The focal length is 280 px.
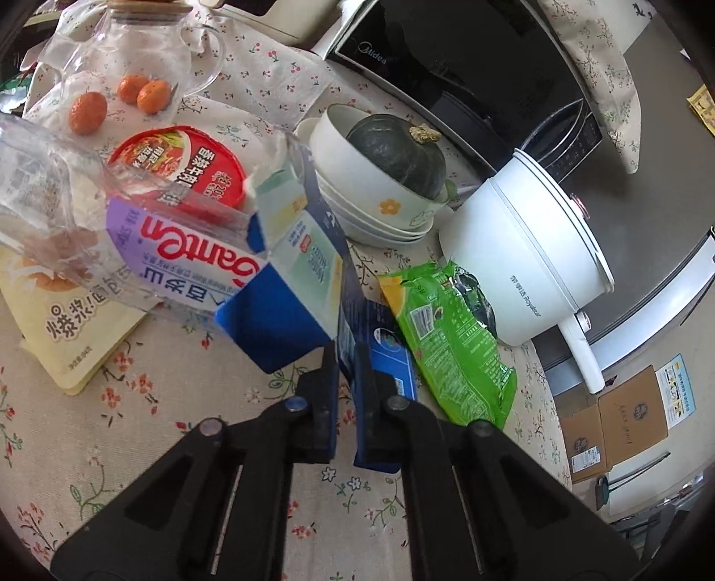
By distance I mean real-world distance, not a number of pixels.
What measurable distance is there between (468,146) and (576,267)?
0.243 m

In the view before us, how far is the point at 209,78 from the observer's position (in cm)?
20.7

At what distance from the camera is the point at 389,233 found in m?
0.230

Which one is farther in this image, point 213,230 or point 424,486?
point 213,230

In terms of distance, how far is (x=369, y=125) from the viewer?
20.6 cm

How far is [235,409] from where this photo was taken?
0.121 m

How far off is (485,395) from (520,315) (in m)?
0.114

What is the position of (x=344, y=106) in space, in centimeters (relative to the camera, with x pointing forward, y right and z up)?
(24.9, -0.1, 18.5)

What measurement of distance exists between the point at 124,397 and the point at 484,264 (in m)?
0.330

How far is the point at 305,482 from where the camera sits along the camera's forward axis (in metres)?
0.116

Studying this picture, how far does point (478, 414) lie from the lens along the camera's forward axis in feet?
0.650

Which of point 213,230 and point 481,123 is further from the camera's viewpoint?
point 481,123

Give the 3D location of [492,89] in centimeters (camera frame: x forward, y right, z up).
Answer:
(28.4, 21.2, 27.8)

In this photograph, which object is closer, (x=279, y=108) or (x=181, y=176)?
(x=181, y=176)

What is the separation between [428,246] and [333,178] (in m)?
0.178

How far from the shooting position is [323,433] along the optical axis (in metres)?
0.070

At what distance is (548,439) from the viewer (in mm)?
278
